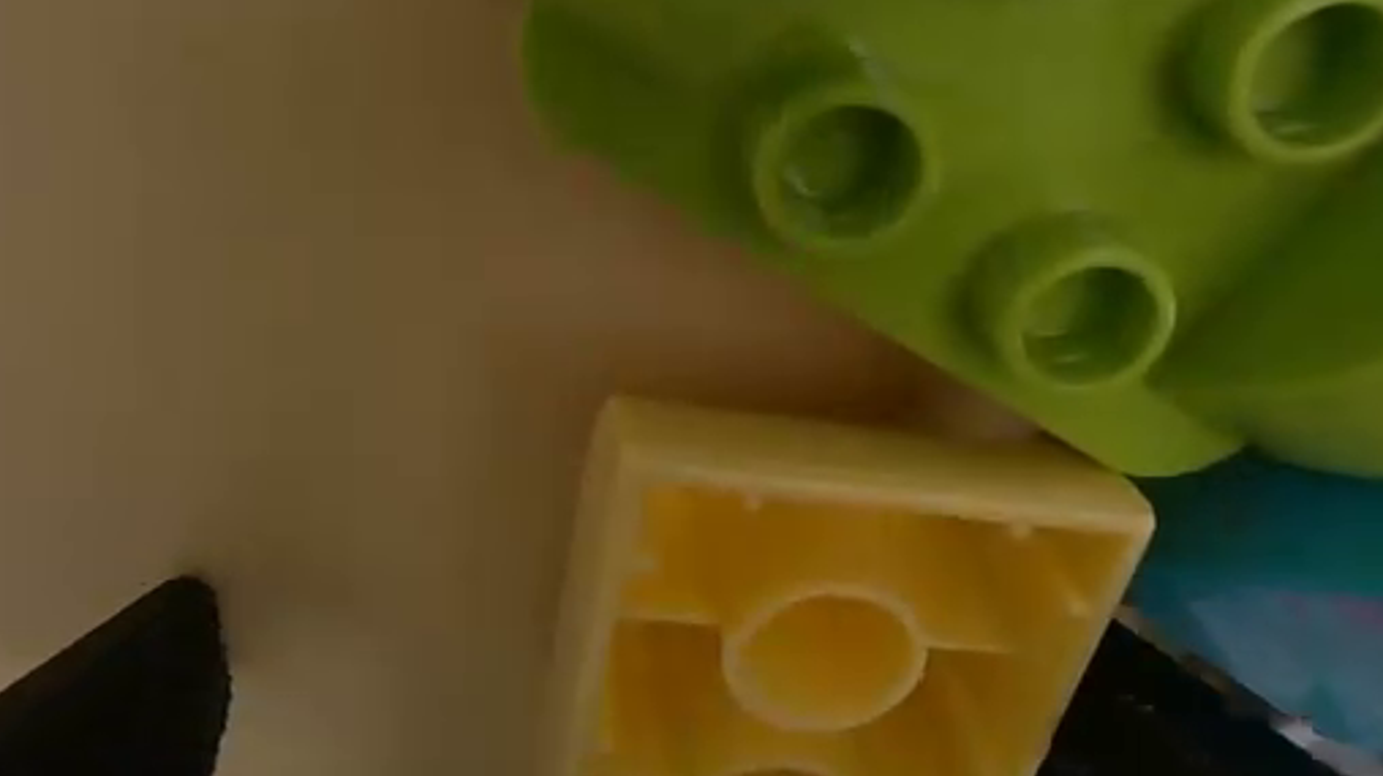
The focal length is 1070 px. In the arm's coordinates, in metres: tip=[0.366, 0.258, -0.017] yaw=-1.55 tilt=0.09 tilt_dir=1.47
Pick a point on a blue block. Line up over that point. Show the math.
Blue block: pixel (1321, 605)
Spot straight below the gripper: (600, 633)
Offset right in the picture ~ 0.046 m
Offset up in the picture ~ 0.023 m
Picture right, in the arm's axes = (cos(yaw), sin(yaw)) = (cos(-1.55), sin(-1.55)) = (0.021, -1.000)
Picture up, in the arm's axes = (-sin(yaw), cos(yaw)) = (1.000, 0.021)
Move = offset right * picture right + offset up * picture up = 0.046 * (0.021, -1.000) + 0.023 * (1.000, 0.021) = (0.024, -0.046) m
New position = tip + move = (0.366, 0.258) + (0.024, -0.046) = (0.390, 0.212) m
Length of the move = sqrt(0.024**2 + (-0.046)**2) = 0.052 m
Lined up before the move (within 0.02 m)? 0.052 >= 0.02, so no
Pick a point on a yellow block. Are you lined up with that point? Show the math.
Yellow block: pixel (872, 461)
Spot straight below the gripper: (600, 633)
Offset right in the picture ~ 0.018 m
Offset up in the picture ~ 0.034 m
Picture right, in the arm's axes = (cos(yaw), sin(yaw)) = (cos(-1.55), sin(-1.55)) = (0.021, -1.000)
Picture up, in the arm's axes = (-sin(yaw), cos(yaw)) = (1.000, 0.021)
Move = offset right * picture right + offset up * picture up = 0.018 * (0.021, -1.000) + 0.034 * (1.000, 0.021) = (0.034, -0.017) m
New position = tip + move = (0.366, 0.258) + (0.034, -0.017) = (0.400, 0.241) m
Length of the move = sqrt(0.034**2 + (-0.017)**2) = 0.038 m
Lined up (within 0.02 m)? 0.038 >= 0.02, so no
